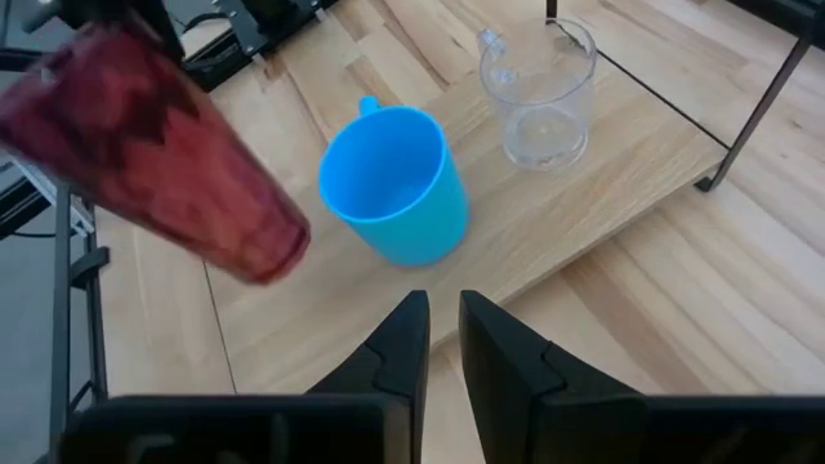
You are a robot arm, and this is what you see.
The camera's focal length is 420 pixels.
From where the picture was taken, the blue mug is about 34 cm away.
Measured at the fingertips, my distance to the cup at (x=536, y=66) is 34 cm.
The sideways correction needed to align the end effector with the blue mug is 3 cm left.
